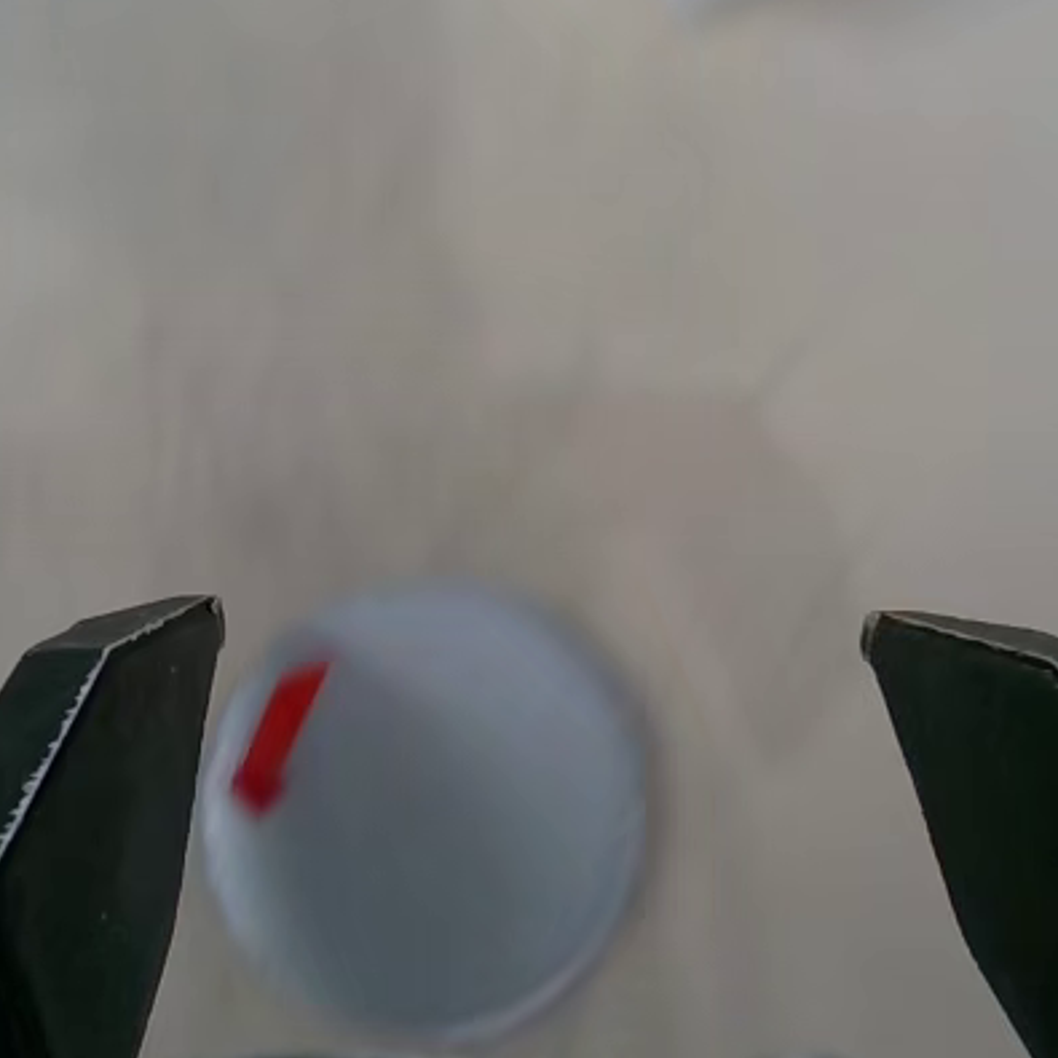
The physical width of the grey lid comes out to 52mm.
Along the camera's viewing axis, the grey lid is 122mm out.
